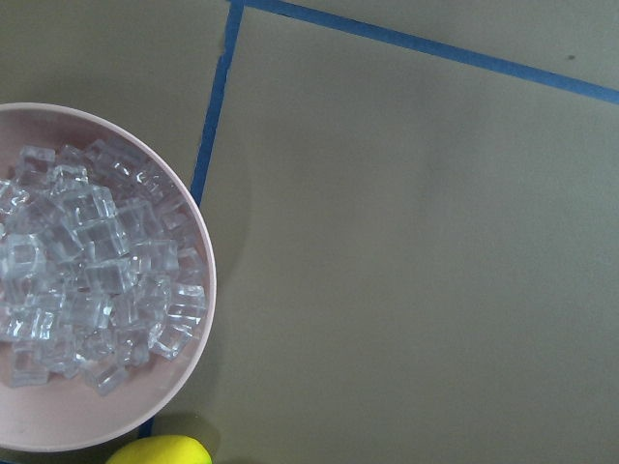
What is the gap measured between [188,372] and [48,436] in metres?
0.10

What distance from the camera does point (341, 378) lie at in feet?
1.20

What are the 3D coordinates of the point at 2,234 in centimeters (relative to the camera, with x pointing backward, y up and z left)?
(-28.9, -0.3, 20.0)

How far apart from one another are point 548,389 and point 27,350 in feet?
1.32

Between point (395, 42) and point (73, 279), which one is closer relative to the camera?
point (73, 279)

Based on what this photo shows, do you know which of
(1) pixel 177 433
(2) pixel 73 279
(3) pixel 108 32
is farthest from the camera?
(1) pixel 177 433

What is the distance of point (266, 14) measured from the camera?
337mm

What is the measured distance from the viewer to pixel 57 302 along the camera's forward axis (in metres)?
0.29

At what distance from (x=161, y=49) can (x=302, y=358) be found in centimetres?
26.4

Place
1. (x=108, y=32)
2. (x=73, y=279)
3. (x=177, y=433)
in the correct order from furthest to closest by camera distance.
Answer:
(x=177, y=433), (x=108, y=32), (x=73, y=279)

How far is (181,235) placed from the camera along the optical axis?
0.29 meters

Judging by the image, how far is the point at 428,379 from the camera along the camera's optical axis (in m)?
0.37

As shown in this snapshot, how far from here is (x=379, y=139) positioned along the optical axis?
0.35 m

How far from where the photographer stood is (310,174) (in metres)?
0.35

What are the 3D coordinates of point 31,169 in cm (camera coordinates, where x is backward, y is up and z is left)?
(-29.3, 4.0, 18.3)

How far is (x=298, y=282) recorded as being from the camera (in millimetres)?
358

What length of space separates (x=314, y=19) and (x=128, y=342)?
0.27m

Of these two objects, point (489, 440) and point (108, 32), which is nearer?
point (108, 32)

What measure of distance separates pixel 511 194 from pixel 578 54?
0.12 m

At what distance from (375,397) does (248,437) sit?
0.361 ft

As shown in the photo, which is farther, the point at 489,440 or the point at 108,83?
the point at 489,440

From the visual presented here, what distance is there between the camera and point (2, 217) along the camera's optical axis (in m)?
0.29

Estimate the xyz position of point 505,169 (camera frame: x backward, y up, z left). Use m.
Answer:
(-0.357, 0.048, -0.155)
